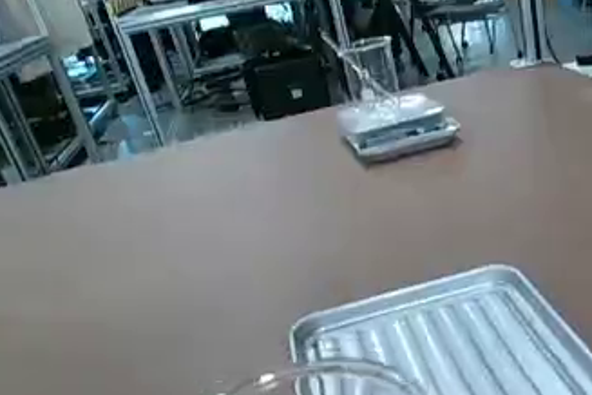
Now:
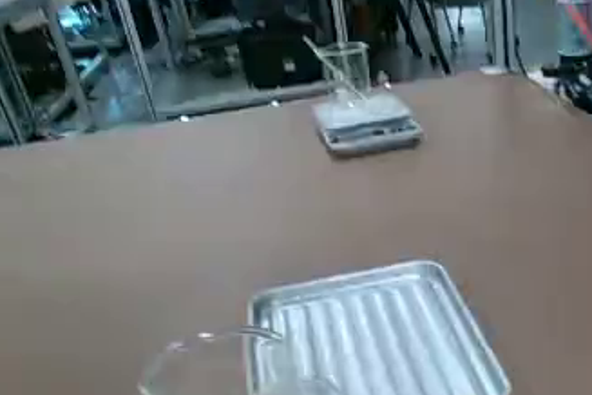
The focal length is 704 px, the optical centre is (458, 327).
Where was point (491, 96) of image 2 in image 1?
[527, 89]
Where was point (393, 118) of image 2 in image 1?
[427, 116]
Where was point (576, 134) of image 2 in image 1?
out of view
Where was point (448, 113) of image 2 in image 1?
[483, 109]
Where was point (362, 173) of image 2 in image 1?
[400, 177]
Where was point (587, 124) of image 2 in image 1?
out of view
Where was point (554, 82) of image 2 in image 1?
out of view
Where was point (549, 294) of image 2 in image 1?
out of view
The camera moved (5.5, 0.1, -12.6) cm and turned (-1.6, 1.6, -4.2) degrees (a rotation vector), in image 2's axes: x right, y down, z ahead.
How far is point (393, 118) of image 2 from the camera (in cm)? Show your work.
In image 1: (427, 116)
Lens distortion: small
With the camera's turn undone = (427, 116) rotated by (1.6, -1.6, 4.2) degrees = (423, 92)
Disparity in x = 423 - 393 = 30 px
Pixels from centre = 423 - 458 = -35 px
Depth = (focal length * move right - pixels from centre * move ahead) / disparity = (704 * 5.5 - (-35) * (-12.6)) / 30 = (3872 - 441) / 30 = 3431 / 30 = 114.4 cm
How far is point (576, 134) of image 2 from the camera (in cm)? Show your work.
In image 1: out of view, so can't triangulate
Depth: about 109.0 cm
